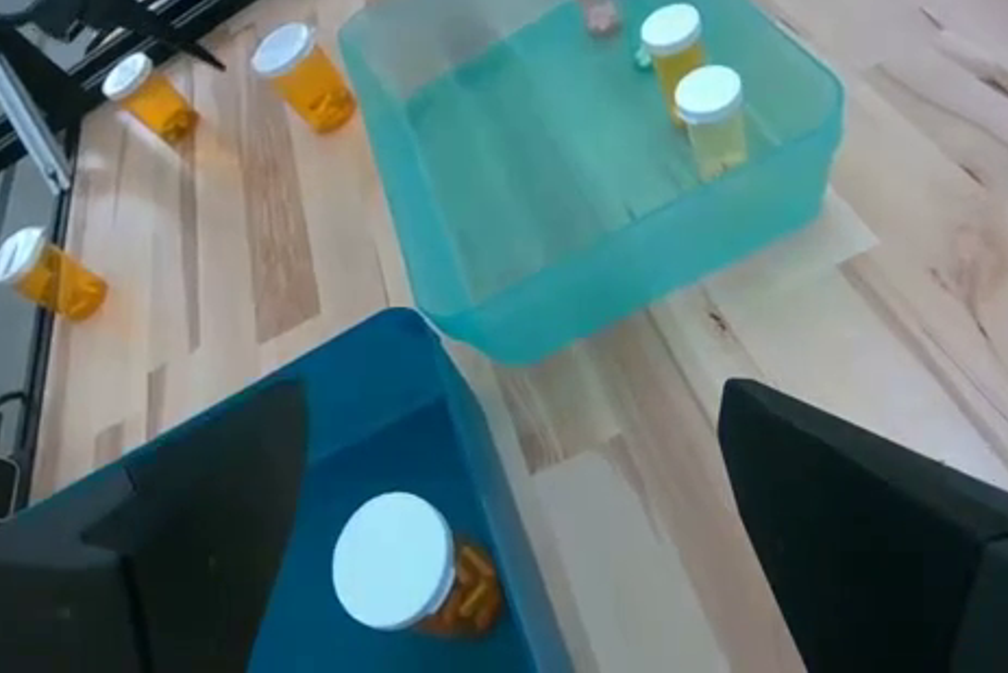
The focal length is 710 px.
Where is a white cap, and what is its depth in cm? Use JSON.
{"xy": [395, 549], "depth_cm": 24.8}
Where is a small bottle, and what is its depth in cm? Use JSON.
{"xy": [708, 96], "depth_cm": 29.5}
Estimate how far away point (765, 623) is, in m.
0.247
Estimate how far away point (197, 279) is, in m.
0.499
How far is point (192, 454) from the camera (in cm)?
8.0
